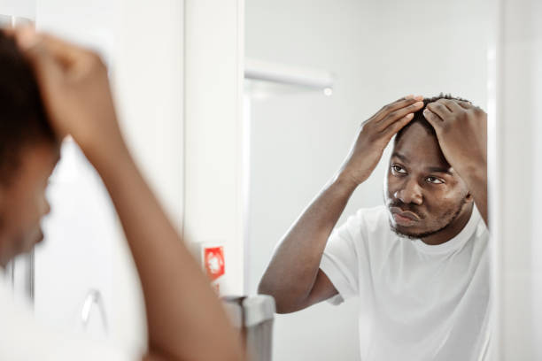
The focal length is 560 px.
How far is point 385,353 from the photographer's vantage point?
3.43 feet

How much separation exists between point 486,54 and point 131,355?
80cm

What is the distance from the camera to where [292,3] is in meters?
1.25

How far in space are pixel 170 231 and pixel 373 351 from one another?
83 centimetres

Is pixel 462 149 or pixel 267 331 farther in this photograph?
pixel 462 149

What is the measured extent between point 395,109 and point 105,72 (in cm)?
78

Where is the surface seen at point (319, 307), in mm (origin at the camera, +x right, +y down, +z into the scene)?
(101, 266, 1174)

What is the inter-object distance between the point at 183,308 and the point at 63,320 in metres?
1.25

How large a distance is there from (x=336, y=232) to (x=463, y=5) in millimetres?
484

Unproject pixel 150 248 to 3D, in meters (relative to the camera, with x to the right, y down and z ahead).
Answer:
(-0.07, 0.04, 0.33)

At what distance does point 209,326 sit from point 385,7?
0.89 meters

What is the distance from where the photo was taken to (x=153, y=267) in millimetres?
327

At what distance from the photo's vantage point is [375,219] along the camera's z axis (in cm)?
107

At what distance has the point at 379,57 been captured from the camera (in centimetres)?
108

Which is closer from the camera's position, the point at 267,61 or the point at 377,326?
the point at 377,326

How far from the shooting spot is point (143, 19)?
1411 mm

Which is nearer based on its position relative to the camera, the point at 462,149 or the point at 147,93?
the point at 462,149

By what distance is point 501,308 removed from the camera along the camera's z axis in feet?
2.88

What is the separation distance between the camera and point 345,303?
1.12 meters

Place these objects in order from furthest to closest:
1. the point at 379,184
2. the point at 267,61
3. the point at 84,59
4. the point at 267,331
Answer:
the point at 267,61, the point at 379,184, the point at 267,331, the point at 84,59

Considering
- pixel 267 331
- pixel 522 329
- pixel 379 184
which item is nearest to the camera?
pixel 267 331

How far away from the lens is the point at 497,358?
0.88m

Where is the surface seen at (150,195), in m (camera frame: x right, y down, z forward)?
(-0.07, 0.01, 0.33)
